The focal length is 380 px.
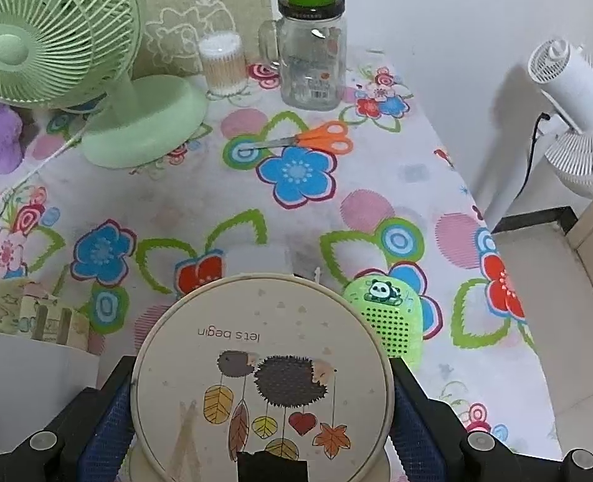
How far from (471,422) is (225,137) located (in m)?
0.393

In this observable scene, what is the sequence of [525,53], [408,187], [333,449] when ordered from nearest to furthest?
[333,449], [408,187], [525,53]

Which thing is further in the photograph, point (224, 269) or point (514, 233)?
point (514, 233)

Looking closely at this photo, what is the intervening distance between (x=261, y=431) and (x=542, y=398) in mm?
305

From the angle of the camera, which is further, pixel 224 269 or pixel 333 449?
pixel 224 269

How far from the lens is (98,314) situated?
1.054 ft

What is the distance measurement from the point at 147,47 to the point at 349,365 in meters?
0.527

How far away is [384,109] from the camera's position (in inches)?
18.02

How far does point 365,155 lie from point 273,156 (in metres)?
0.102

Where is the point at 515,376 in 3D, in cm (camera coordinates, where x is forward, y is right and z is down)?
(28.2, 19.5, 11.4)

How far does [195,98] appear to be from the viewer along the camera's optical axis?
1.512ft

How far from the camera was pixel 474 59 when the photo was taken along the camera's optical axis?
589mm

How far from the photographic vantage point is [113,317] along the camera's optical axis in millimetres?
320

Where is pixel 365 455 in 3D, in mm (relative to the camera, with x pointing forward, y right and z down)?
(88, 19, 55)

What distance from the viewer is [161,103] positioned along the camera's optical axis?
1.467 feet

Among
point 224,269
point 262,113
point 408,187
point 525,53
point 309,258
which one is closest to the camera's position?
point 224,269

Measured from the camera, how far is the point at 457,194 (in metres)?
0.386

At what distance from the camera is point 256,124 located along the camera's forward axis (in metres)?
0.447

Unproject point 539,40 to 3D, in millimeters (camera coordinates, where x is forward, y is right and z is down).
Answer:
(555, 473, -388)

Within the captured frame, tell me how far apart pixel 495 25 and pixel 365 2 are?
254mm

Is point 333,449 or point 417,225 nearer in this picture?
point 333,449

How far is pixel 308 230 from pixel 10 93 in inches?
12.69

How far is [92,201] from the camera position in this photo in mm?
396
